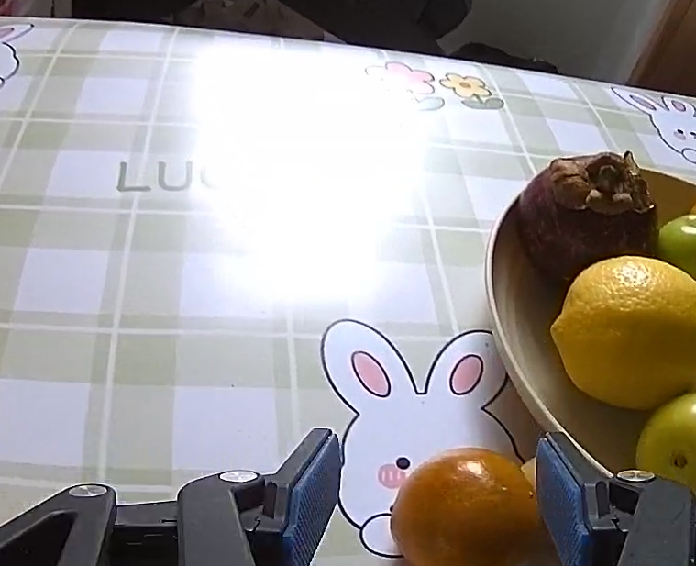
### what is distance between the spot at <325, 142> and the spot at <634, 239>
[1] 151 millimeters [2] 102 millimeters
[1]

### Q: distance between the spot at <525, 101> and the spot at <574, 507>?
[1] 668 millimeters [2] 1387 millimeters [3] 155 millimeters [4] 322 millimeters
[4]

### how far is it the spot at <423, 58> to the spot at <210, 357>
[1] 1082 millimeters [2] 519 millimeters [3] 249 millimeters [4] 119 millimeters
[3]

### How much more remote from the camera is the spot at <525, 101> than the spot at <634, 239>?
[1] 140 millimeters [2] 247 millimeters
[1]

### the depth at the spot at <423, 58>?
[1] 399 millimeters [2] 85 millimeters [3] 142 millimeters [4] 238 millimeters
[1]

